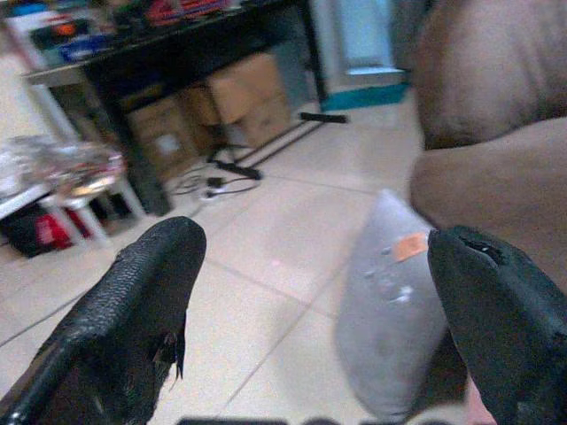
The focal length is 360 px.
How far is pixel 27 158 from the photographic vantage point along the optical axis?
140.3 centimetres

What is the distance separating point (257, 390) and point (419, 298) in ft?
1.562

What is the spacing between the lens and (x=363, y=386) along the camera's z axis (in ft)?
2.289

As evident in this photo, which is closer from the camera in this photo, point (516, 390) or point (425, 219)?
point (516, 390)

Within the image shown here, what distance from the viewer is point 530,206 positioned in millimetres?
519

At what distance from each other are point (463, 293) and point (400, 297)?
0.507 m

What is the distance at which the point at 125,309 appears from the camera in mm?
62

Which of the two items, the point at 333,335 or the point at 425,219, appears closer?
the point at 425,219

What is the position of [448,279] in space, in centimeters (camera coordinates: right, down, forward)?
(4.0, 1.7, 9.1)

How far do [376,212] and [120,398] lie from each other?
2.133ft

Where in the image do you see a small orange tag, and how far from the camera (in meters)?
(409, 246), 0.569 meters

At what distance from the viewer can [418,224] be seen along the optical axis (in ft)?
1.977

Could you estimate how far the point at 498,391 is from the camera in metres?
0.073

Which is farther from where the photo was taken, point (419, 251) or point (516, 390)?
point (419, 251)

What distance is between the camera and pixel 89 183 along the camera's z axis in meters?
1.381

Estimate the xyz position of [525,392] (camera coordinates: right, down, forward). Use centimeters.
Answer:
(4.2, 3.2, 6.5)

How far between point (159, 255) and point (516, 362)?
2.80 inches

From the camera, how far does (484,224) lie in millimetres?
540
